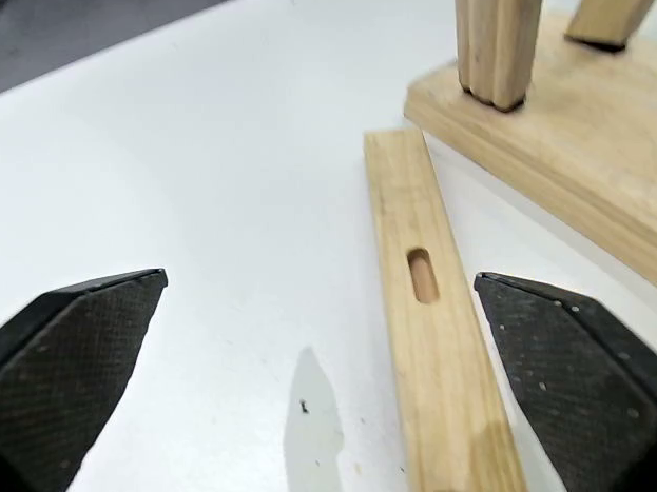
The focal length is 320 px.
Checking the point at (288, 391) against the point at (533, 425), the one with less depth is the point at (533, 425).
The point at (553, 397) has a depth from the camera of 6.8 centimeters.
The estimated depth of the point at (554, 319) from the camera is 6.8 centimeters.
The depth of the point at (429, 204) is 16.3 centimeters.
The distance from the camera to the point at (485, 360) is 11.8 centimeters.
